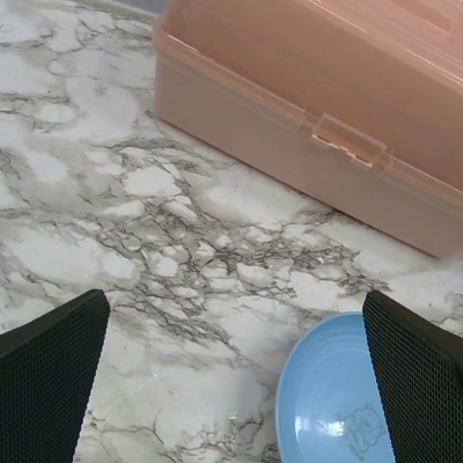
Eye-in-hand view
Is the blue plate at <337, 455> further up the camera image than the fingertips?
No.

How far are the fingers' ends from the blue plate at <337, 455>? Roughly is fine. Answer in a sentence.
I estimate 30 centimeters.

